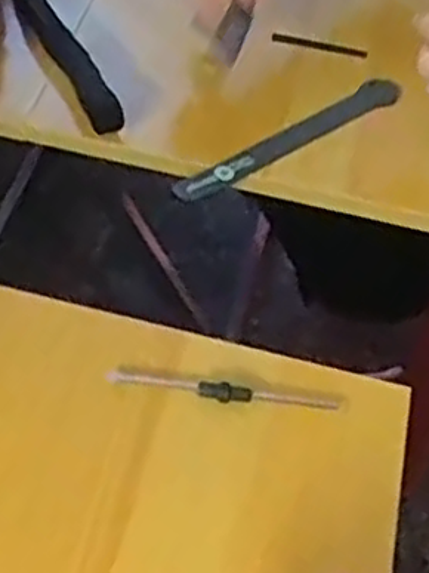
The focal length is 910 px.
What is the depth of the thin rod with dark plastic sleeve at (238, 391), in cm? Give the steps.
Edges: (106, 378), (340, 407)
Real span: about 11.8 cm
Apparent span = sqrt((340 - 106)^2 + (407 - 378)^2) = 236 px
Depth = focal length * real span / apparent span = 910 * 11.8 / 236 = 45.5 cm
